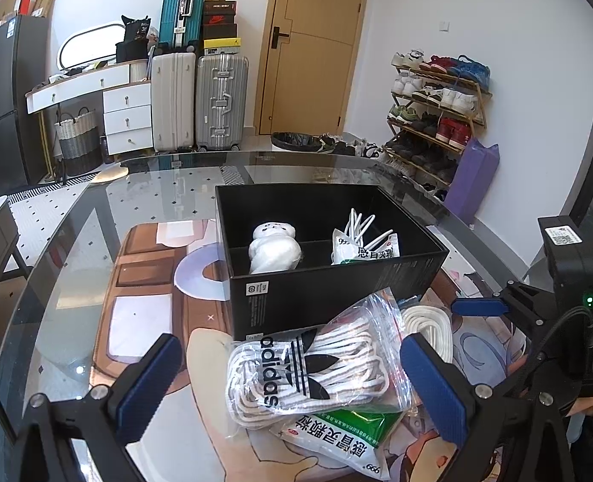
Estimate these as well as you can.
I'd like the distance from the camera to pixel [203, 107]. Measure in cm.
about 137.8 cm
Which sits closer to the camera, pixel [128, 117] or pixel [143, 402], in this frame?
pixel [143, 402]
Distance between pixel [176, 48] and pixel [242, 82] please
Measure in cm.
about 48.1 cm
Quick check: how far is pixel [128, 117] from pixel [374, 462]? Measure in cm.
about 175.0 cm
